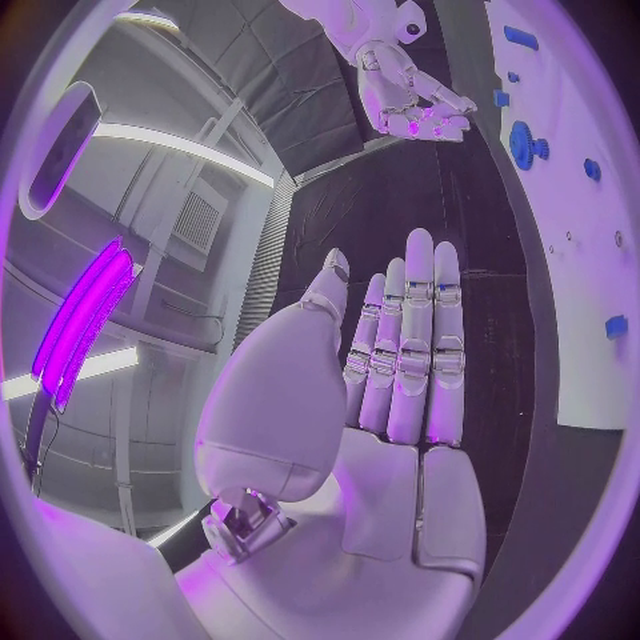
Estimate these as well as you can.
Question: In terms of depth, which comes first from the camera: the spot at pixel [264, 236] or the spot at pixel [328, 248]?
a: the spot at pixel [328, 248]
b: the spot at pixel [264, 236]
Answer: a

Question: Which is nearer in depth, the spot at pixel [251, 324] or the spot at pixel [432, 176]?
a: the spot at pixel [432, 176]
b: the spot at pixel [251, 324]
Answer: a

Question: So how far away from us is the spot at pixel [183, 208] in this picture?
a: 3.3 meters
b: 1.5 meters
Answer: b

Question: Note to self: check how much farther the spot at pixel [262, 248] is from the camera than the spot at pixel [398, 240].
a: 1.7 meters
b: 3.1 meters
c: 0.9 meters
Answer: c

